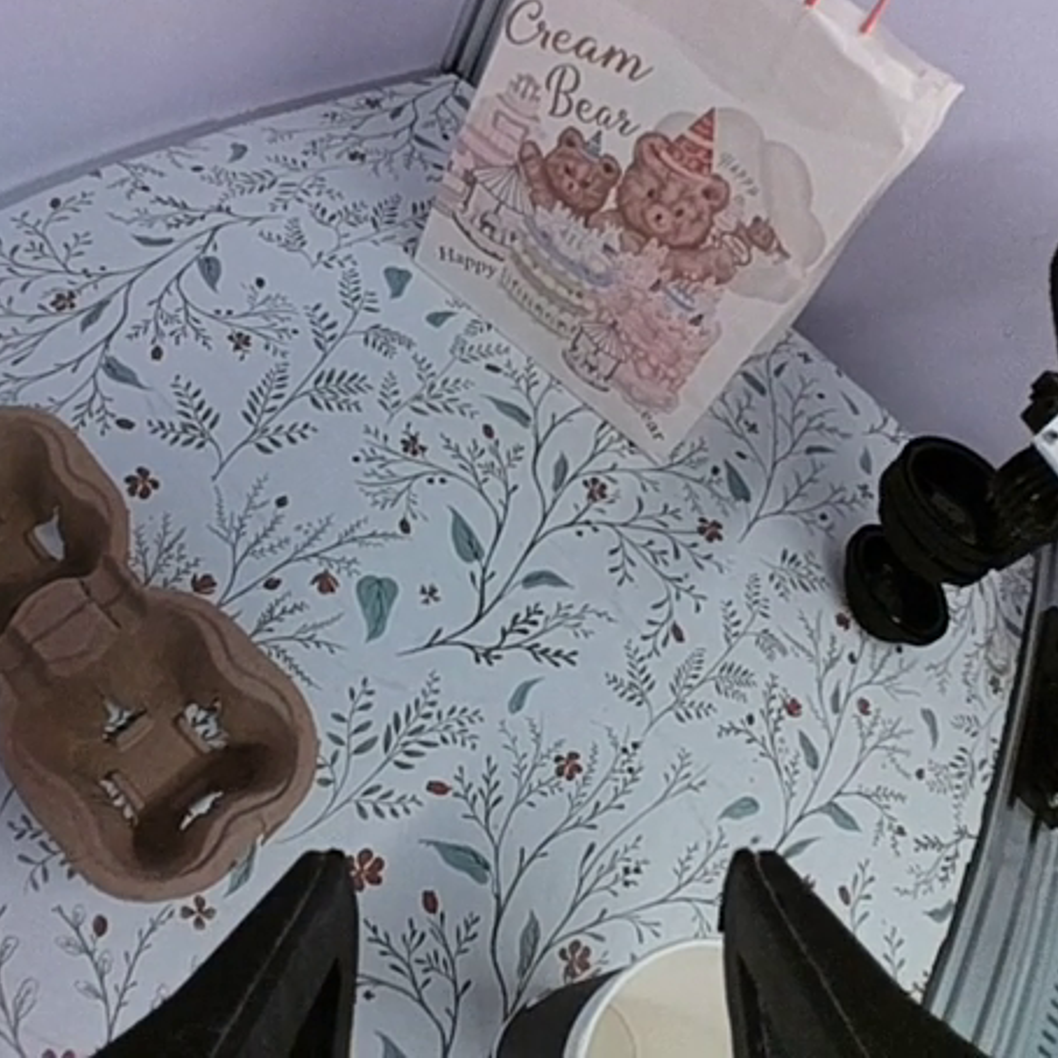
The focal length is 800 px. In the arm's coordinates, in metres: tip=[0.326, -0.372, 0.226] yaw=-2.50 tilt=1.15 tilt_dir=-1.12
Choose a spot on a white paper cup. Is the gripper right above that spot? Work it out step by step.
White paper cup: pixel (681, 998)
Spot straight below the gripper: (315, 961)
Offset right in the image ≈ 0.125 m
Offset up in the image ≈ -0.011 m
Image right, in the arm's axes = (cos(yaw), sin(yaw)) = (cos(-2.50), sin(-2.50)) = (-0.801, -0.598)
Image up, in the arm's axes = (-sin(yaw), cos(yaw)) = (0.598, -0.801)
Move = offset right * image right + offset up * image up = 0.125 * (-0.801, -0.598) + (-0.011) * (0.598, -0.801) = (-0.107, -0.066) m
Target = tip + move = (0.326, -0.372) + (-0.107, -0.066) = (0.219, -0.438) m
Distance to move = sqrt((-0.107)^2 + (-0.066)^2) = 0.126 m
Lined up (within 0.02 m)? 0.126 >= 0.02, so no
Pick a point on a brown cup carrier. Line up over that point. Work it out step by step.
Brown cup carrier: pixel (154, 737)
Spot straight below the gripper: (315, 961)
Offset right in the image ≈ -0.074 m
Offset up in the image ≈ 0.078 m
Image right, in the arm's axes = (cos(yaw), sin(yaw)) = (cos(-2.50), sin(-2.50)) = (-0.801, -0.598)
Image up, in the arm's axes = (-sin(yaw), cos(yaw)) = (0.598, -0.801)
Move = offset right * image right + offset up * image up = -0.074 * (-0.801, -0.598) + 0.078 * (0.598, -0.801) = (0.106, -0.018) m
Target = tip + move = (0.326, -0.372) + (0.106, -0.018) = (0.432, -0.390) m
Distance to move = sqrt(0.106^2 + (-0.018)^2) = 0.108 m
Lined up already (within 0.02 m)? 0.108 >= 0.02, so no
